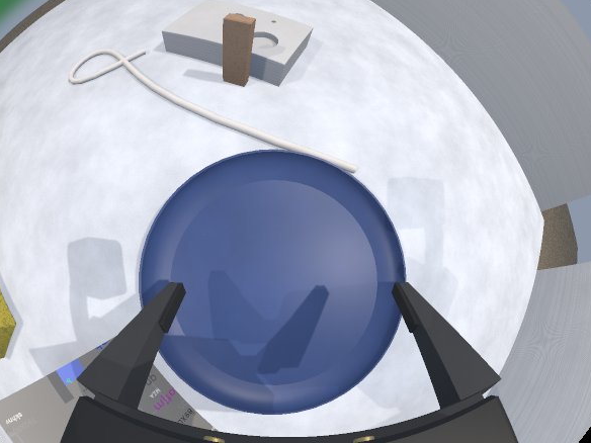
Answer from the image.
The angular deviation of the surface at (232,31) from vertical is 0°.
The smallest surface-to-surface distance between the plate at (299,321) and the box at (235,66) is 7.7 cm.
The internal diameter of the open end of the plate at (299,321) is 17.6 cm.
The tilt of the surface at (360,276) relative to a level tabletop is 0°.
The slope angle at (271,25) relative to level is 1°.
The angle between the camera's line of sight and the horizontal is 72°.
